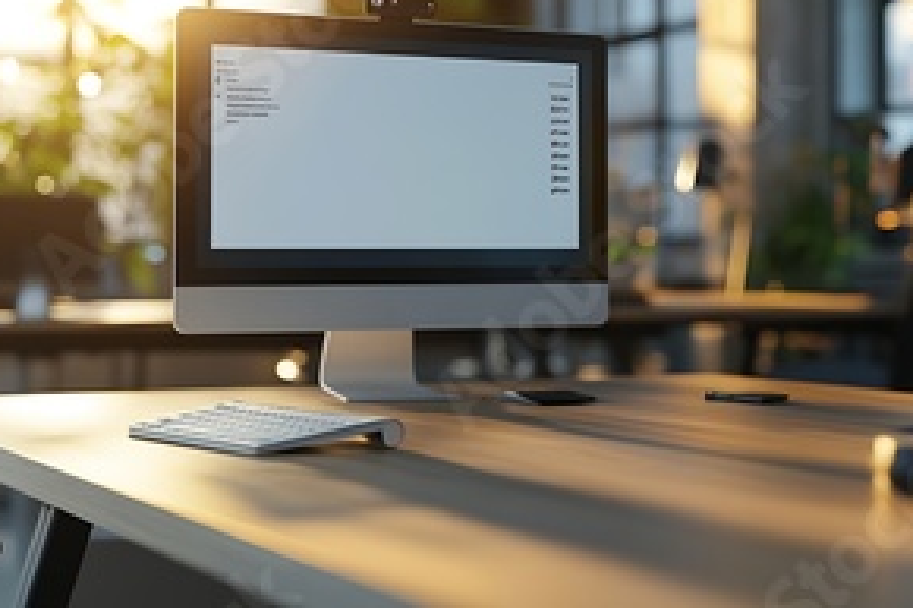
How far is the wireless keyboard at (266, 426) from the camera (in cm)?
204.5
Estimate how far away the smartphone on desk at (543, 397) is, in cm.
269.5
